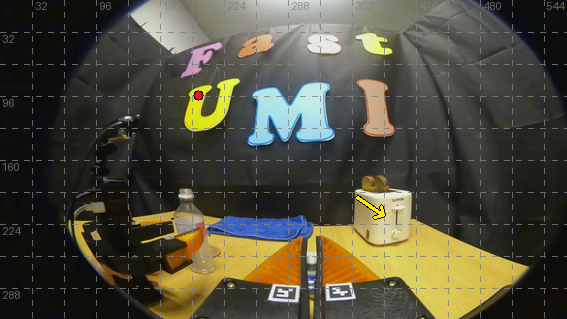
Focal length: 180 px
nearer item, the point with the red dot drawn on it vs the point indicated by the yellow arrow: The point indicated by the yellow arrow.
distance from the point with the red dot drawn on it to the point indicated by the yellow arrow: 100.2 cm.
